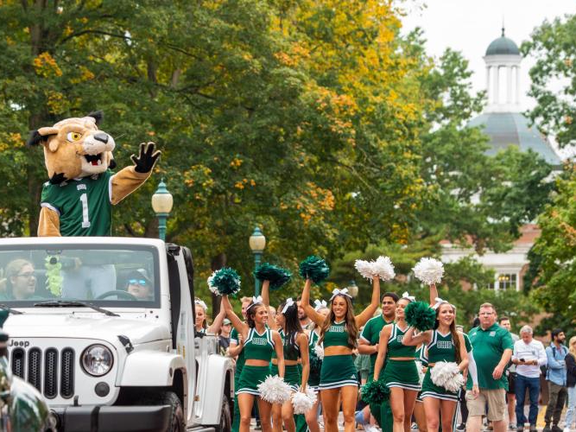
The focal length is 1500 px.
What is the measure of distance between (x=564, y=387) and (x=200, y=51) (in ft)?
42.6

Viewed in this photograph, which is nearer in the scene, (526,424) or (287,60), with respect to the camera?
(526,424)

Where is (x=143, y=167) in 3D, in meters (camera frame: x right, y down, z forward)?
(-1.40, -0.47, 14.55)

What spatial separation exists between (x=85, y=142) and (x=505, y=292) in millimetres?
53200

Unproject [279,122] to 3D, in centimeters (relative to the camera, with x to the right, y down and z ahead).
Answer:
(-20, -214, 3419)

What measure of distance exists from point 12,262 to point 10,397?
5.13 m

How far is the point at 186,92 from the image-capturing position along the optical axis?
35.6 m

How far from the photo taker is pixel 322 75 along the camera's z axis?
3759 cm

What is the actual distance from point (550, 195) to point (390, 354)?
42.2 metres

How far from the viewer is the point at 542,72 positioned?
189 feet

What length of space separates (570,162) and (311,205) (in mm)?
17212

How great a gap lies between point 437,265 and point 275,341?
6.57 ft

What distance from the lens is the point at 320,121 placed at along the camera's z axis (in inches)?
1352

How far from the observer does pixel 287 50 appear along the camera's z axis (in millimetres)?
35125

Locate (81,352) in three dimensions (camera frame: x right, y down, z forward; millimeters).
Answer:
(-1485, 985, 10787)

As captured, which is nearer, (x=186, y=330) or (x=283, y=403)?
(x=186, y=330)

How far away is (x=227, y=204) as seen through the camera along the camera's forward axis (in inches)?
1362

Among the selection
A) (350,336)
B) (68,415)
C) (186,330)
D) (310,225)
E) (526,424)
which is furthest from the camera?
(310,225)

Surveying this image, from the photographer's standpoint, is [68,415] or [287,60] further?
[287,60]

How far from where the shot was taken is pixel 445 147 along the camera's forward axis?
218 ft

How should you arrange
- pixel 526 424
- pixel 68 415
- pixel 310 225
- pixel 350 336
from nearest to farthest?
pixel 68 415 < pixel 350 336 < pixel 526 424 < pixel 310 225

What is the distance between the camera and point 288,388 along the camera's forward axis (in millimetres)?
16672

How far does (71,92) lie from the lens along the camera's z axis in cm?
3255
